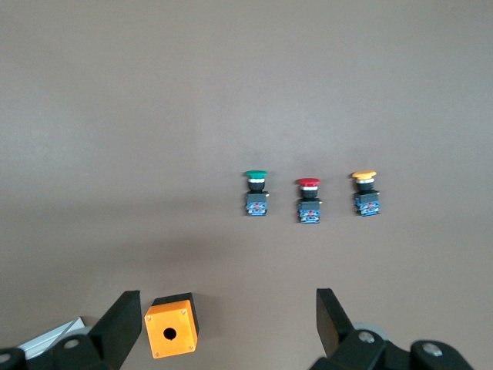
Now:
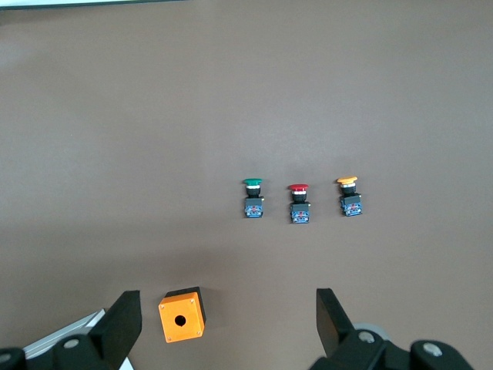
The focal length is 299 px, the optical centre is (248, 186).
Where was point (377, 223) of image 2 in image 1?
[395, 223]
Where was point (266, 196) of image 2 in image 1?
[270, 192]
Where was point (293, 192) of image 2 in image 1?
[303, 187]
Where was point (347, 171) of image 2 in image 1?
[364, 164]
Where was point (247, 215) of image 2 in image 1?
[249, 213]
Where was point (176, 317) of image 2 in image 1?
[165, 330]
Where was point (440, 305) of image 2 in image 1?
[458, 315]
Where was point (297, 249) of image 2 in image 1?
[304, 251]
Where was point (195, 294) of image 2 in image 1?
[187, 302]
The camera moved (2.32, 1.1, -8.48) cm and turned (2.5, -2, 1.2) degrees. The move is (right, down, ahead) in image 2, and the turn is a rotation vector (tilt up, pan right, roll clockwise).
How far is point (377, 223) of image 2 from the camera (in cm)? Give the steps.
Match in image 1: (395, 223)
Lens distortion: small
Without the rotation = (395, 223) rotated by (-2.5, 2, -1.2) degrees = (410, 234)
Disparity in x = 410 − 377 = 33 px
Pixels from centre = 410 − 248 = 162 px
Depth = (focal length × move right − pixels from centre × move ahead) ÷ disparity = (299 × 2.32 − 162 × (-8.48)) ÷ 33 = (693.68 − (-1373.76)) ÷ 33 = 2067.44 ÷ 33 = 62.6 cm
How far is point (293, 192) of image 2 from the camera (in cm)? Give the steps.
Match in image 1: (303, 187)
Lens distortion: small
Without the rotation = (303, 187) rotated by (-2.5, 2, -1.2) degrees = (314, 199)
Disparity in x = 314 − 293 = 21 px
Pixels from centre = 314 − 248 = 66 px
Depth = (focal length × move right − pixels from centre × move ahead) ÷ disparity = (299 × 2.32 − 66 × (-8.48)) ÷ 21 = (693.68 − (-559.68)) ÷ 21 = 1253.36 ÷ 21 = 59.7 cm
